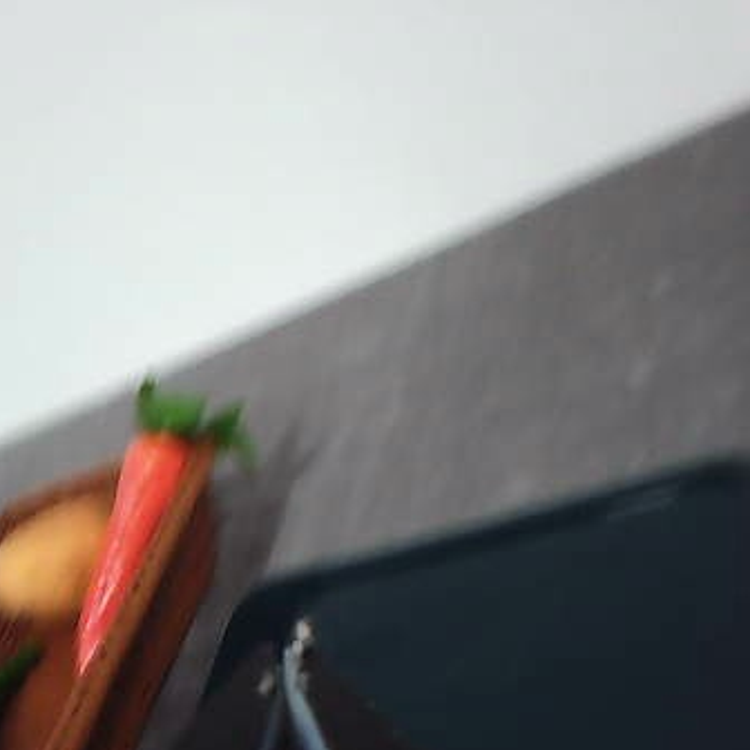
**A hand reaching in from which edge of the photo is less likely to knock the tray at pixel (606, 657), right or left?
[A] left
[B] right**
A

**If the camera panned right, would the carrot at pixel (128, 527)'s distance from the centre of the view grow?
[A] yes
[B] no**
A

